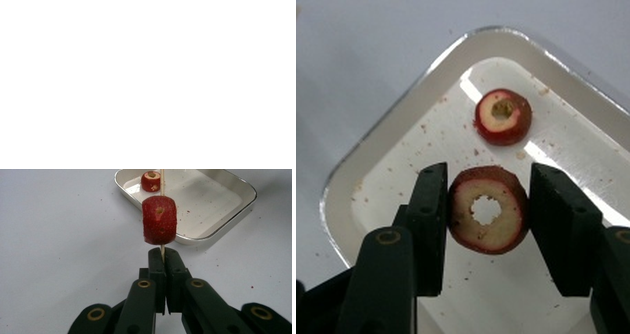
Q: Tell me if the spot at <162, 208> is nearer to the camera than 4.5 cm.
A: nope
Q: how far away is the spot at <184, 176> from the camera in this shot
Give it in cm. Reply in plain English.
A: About 23.2 cm.
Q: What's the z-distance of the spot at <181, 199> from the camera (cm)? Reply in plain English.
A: Around 20.1 cm.
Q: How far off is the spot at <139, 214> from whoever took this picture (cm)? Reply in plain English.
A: About 18.6 cm from the camera.
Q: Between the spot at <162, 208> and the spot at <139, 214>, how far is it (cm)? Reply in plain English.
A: roughly 10.9 cm
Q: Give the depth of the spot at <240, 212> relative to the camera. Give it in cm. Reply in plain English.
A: 17.2 cm or so.
